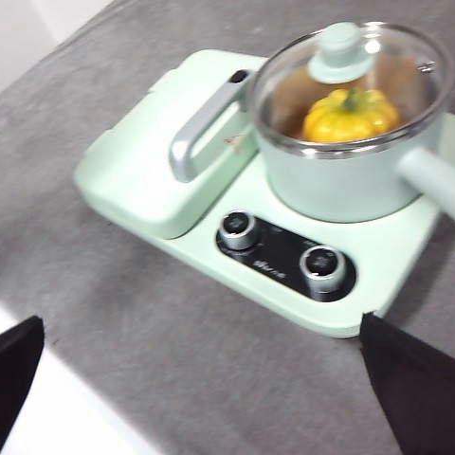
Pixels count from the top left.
Figure out the distance from the fingertips to the steamer at (x=344, y=184). (Unit: millimetres) Return JSON.
Answer: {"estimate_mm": 248}
